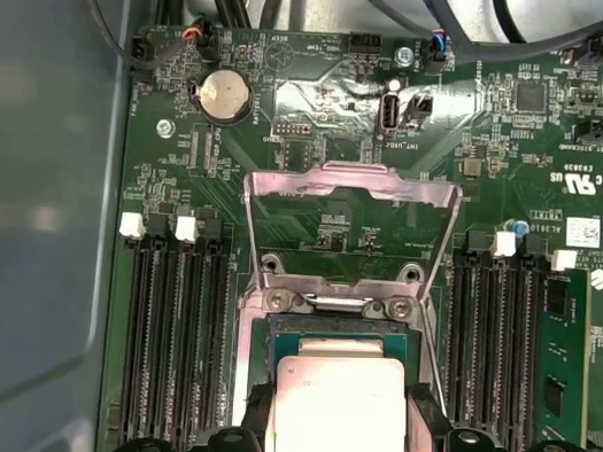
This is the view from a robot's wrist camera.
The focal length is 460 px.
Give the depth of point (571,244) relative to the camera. In this image, the depth of point (571,244) is roughly 175 millimeters.
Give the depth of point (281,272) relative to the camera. In this image, the depth of point (281,272) is roughly 179 millimeters.
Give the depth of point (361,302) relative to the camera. In this image, the depth of point (361,302) is roughly 168 millimeters.
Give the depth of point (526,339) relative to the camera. In this image, the depth of point (526,339) is roughly 171 millimeters.
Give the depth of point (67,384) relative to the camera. In this image, the depth of point (67,384) is roughly 161 millimeters.
